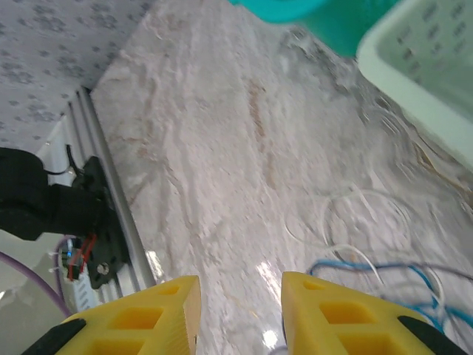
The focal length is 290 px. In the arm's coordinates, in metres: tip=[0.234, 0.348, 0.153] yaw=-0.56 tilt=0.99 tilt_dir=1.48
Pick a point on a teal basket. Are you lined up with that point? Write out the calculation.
Teal basket: pixel (338, 22)
Going straight down, the gripper lands at: (352, 291)
Error right in the image ~ 0.038 m (measured in the arm's xy plane; from this camera angle, the point appears left of the landing spot)
Error up in the image ~ 0.151 m
Image right, in the arm's axes = (cos(yaw), sin(yaw)) = (cos(-0.56), sin(-0.56)) = (0.847, -0.531)
Image up, in the arm's axes = (-sin(yaw), cos(yaw)) = (0.531, 0.847)
Move = error right * image right + error up * image up = 0.038 * (0.847, -0.531) + 0.151 * (0.531, 0.847) = (0.112, 0.108) m
New position = tip + move = (0.234, 0.348) + (0.112, 0.108) = (0.346, 0.456) m
Distance to move = sqrt(0.112**2 + 0.108**2) = 0.156 m
Lined up (within 0.02 m)? 0.156 >= 0.02, so no
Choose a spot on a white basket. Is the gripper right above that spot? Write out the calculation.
White basket: pixel (416, 55)
Going straight down, the gripper lands at: (352, 291)
Error right in the image ~ 0.071 m
Error up in the image ~ 0.124 m
Image right, in the arm's axes = (cos(yaw), sin(yaw)) = (cos(-0.56), sin(-0.56)) = (0.847, -0.531)
Image up, in the arm's axes = (-sin(yaw), cos(yaw)) = (0.531, 0.847)
Move = error right * image right + error up * image up = 0.071 * (0.847, -0.531) + 0.124 * (0.531, 0.847) = (0.126, 0.067) m
New position = tip + move = (0.234, 0.348) + (0.126, 0.067) = (0.360, 0.415) m
Distance to move = sqrt(0.126**2 + 0.067**2) = 0.143 m
Lined up (within 0.02 m)? 0.143 >= 0.02, so no
